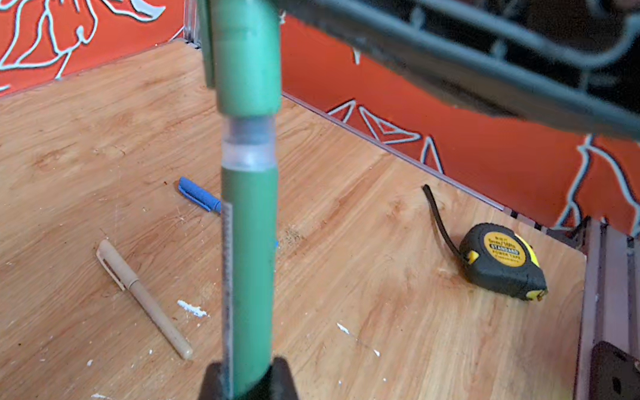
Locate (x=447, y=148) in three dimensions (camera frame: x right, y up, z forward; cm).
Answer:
(19.1, 7.9, 67.6)

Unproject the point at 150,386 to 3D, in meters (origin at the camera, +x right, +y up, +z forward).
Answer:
(-0.133, -0.135, 0.309)

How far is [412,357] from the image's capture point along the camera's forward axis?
1.305 ft

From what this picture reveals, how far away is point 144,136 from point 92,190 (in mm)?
115

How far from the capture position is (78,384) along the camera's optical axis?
0.959ft

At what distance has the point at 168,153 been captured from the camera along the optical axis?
0.498m

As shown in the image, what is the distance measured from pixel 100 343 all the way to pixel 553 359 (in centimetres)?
40.9

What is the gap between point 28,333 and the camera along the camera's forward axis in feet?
0.991

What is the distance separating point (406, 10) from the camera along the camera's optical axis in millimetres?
72

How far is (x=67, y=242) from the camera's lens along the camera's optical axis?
36.8 cm

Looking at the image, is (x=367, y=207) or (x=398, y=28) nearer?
(x=398, y=28)

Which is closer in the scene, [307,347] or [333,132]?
[307,347]

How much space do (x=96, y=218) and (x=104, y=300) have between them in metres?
0.097

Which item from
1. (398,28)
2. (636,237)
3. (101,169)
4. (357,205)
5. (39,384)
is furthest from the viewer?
(636,237)

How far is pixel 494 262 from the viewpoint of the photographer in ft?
1.521

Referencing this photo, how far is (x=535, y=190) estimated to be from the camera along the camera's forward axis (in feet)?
2.120

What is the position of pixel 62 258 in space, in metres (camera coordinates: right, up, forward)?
(-0.246, -0.054, 0.354)

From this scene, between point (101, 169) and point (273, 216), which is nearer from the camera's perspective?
point (273, 216)

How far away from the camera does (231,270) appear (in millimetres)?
80

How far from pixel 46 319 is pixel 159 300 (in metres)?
0.095

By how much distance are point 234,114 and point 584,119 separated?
0.063m

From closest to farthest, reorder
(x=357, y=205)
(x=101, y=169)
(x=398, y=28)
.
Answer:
(x=398, y=28) < (x=101, y=169) < (x=357, y=205)

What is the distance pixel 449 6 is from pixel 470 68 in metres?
0.011
